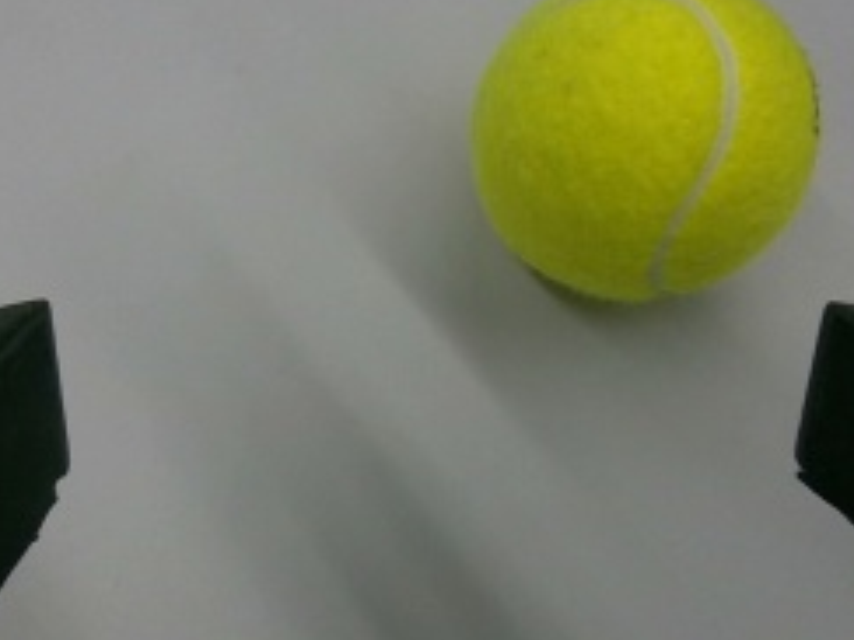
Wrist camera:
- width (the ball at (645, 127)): 6 cm.
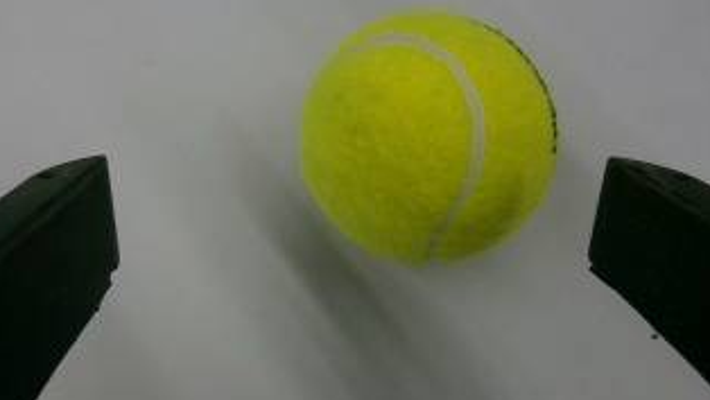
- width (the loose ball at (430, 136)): 6 cm.
